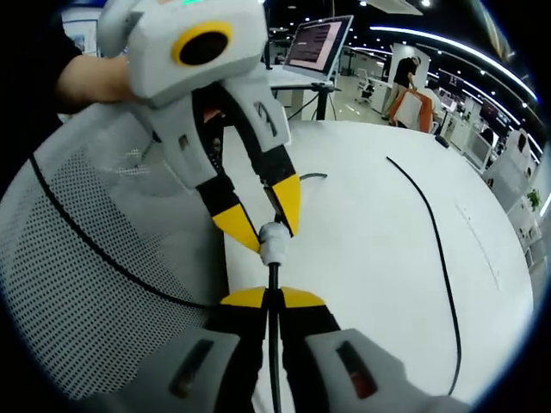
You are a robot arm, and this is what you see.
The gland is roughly 0.8 in across.
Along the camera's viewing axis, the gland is 5.0 in out.
